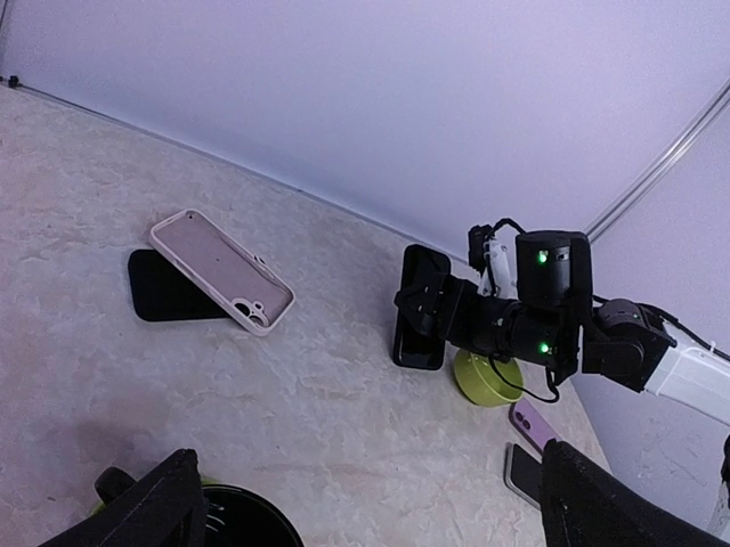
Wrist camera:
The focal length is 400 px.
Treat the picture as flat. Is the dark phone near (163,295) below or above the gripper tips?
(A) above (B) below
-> (A)
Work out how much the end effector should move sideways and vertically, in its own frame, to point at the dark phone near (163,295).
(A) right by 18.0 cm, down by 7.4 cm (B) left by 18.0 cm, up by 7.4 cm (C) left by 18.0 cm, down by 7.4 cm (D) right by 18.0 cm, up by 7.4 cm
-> (C)
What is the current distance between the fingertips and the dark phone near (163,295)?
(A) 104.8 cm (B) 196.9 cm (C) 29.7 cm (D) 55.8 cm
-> (C)
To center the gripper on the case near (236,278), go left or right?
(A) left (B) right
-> (A)
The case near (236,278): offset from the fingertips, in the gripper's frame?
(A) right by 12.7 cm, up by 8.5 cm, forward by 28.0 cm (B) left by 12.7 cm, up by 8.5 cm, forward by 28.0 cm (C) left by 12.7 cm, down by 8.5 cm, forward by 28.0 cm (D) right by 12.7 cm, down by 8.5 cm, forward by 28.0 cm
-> (C)
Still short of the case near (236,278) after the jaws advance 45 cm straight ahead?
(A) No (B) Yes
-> (A)
